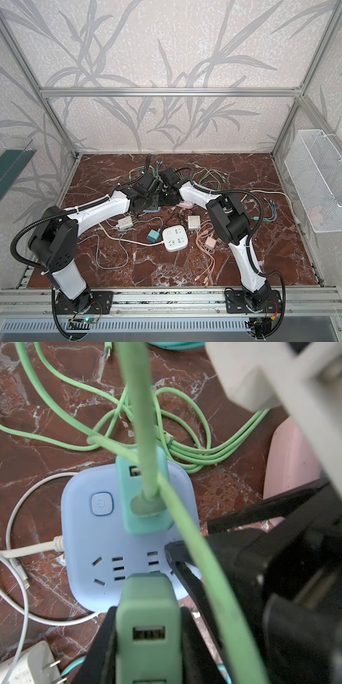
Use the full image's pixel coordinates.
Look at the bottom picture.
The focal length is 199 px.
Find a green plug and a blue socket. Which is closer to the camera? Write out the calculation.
Green plug: pixel (147, 624), depth ~ 7.6 cm
Blue socket: pixel (115, 563), depth ~ 14.0 cm
Compare the depths: 7.6 < 14.0
Closer: green plug
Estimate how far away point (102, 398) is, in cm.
18.3
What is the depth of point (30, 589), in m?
0.172
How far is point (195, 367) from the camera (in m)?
0.185
